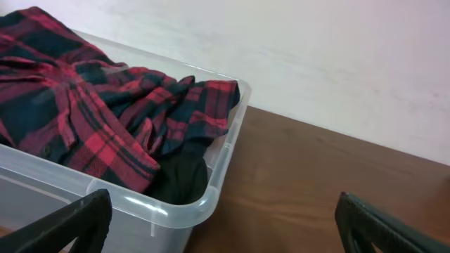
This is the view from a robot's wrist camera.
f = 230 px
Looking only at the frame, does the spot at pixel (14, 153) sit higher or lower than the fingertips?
Higher
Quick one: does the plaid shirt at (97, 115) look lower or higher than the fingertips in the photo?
Higher
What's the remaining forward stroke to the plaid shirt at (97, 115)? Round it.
0.12 m
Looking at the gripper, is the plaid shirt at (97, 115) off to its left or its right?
Left
